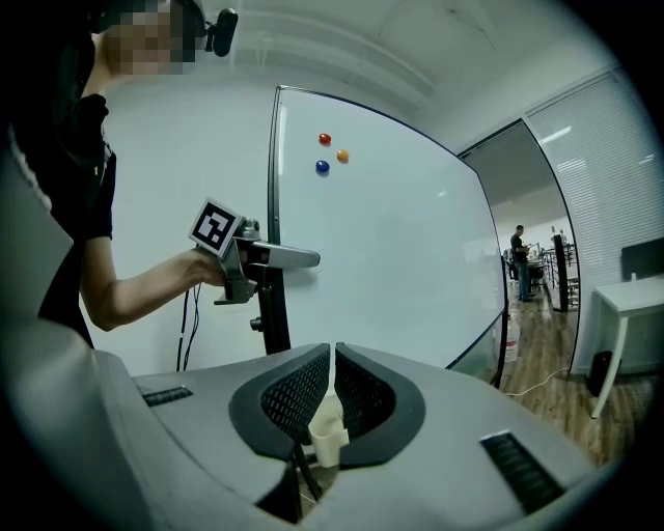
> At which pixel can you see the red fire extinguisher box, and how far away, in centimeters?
No red fire extinguisher box in this image
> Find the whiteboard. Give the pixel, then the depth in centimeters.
(394, 238), 35.5 centimeters
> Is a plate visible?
No
